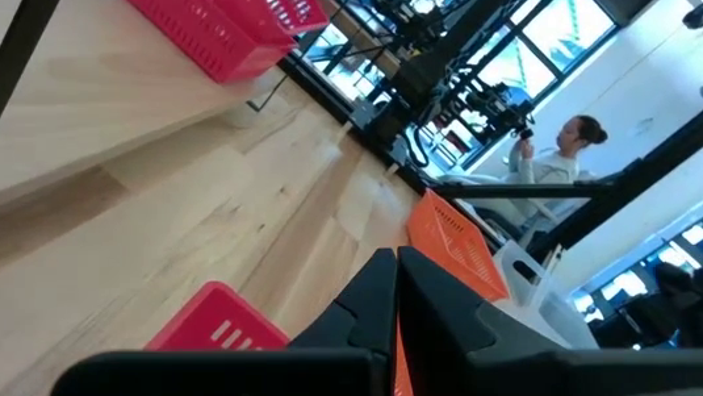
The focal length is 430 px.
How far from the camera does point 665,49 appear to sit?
3253 mm

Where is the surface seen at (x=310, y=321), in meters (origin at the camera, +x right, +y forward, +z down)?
(-0.032, 0.336, 0.097)

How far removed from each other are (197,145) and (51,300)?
21.1 centimetres

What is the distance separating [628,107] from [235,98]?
3847mm

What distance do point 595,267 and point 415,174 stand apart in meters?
3.583

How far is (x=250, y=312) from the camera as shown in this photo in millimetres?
225

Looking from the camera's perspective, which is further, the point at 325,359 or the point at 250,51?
the point at 250,51

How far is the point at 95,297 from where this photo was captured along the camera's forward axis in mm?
231

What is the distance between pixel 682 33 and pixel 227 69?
13.235 feet

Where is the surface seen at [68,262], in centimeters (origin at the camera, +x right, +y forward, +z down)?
(-15.6, 23.4, 3.6)

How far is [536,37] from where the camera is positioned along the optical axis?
348.6 centimetres

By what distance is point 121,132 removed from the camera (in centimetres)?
26.5

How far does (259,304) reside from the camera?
1.023ft

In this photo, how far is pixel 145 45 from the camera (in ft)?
1.189

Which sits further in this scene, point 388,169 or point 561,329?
point 388,169

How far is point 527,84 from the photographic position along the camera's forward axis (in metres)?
3.517

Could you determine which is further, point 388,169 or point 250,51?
point 388,169

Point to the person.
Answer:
[560, 163]
